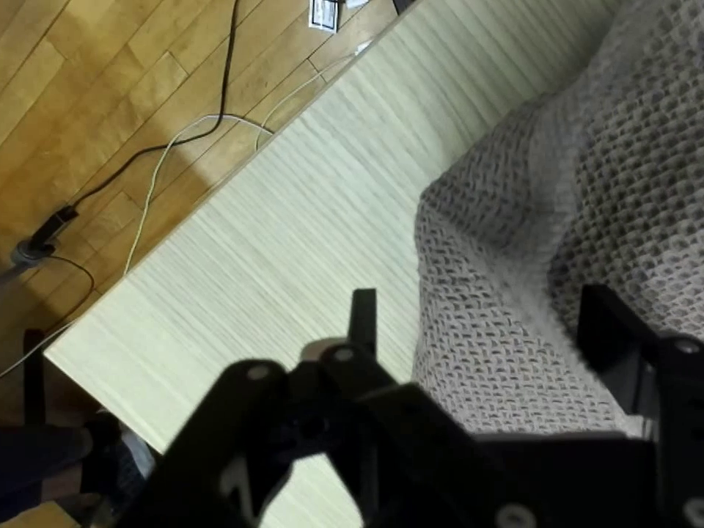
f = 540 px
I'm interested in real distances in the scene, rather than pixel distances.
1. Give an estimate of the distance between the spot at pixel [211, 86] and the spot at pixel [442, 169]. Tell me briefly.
Estimated: 896 mm.
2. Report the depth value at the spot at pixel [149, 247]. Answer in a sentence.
It's 1235 mm away.
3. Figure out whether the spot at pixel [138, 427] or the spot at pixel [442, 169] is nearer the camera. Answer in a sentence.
The spot at pixel [442, 169] is closer to the camera.
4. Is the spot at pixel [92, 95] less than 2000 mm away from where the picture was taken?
Yes.
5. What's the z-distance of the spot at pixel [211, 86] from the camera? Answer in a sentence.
That's 1016 mm.
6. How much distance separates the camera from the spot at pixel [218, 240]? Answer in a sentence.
It's roughly 268 mm from the lens.
